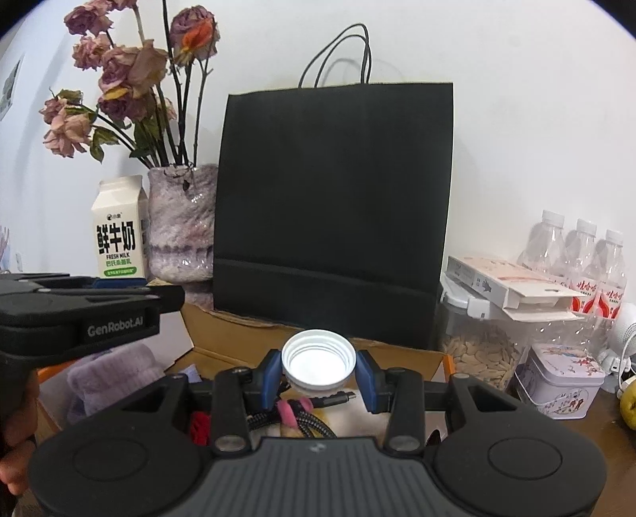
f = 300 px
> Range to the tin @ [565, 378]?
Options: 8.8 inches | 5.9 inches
8.8 inches
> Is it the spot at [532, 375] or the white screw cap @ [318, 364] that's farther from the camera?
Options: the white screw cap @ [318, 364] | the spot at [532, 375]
the spot at [532, 375]
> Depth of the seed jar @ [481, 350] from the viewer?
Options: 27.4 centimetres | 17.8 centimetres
27.4 centimetres
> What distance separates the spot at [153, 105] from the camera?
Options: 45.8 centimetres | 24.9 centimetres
24.9 centimetres
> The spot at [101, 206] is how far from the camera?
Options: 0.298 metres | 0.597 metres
0.298 metres
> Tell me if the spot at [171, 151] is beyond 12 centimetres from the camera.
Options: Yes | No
Yes
